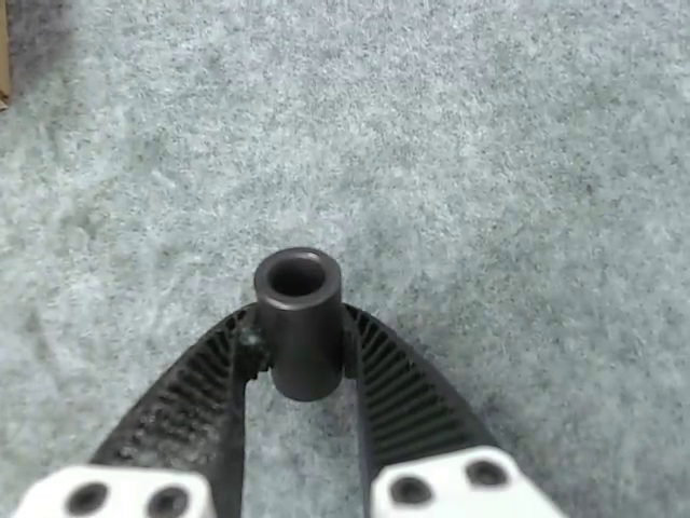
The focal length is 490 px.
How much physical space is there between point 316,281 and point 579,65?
124 millimetres

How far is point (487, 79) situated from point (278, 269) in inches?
4.17

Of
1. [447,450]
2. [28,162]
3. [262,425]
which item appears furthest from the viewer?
[28,162]

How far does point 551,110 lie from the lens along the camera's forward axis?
0.16 m

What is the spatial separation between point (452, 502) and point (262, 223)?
0.328 ft

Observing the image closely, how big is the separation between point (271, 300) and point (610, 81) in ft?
0.46

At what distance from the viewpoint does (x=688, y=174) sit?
0.15 m

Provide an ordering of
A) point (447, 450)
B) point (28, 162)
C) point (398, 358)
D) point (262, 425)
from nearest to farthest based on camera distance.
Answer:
point (447, 450)
point (398, 358)
point (262, 425)
point (28, 162)

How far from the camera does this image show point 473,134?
162mm

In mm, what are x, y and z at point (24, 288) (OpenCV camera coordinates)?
(-94, 11, 146)

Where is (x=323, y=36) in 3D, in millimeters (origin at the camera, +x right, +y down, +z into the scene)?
(-6, -76, 173)

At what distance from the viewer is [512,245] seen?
0.491ft

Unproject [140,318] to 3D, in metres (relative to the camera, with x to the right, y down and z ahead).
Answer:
(-0.058, 0.020, 0.143)

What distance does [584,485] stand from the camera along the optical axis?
13.1 cm

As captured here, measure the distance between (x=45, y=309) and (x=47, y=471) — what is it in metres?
0.04

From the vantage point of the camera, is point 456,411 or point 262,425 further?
point 262,425

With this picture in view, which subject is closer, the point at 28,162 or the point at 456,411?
the point at 456,411

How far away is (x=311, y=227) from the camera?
15.2 centimetres

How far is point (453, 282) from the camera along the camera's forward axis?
0.480ft

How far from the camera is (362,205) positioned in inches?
6.05

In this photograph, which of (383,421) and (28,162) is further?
(28,162)

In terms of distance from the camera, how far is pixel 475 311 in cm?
14.4
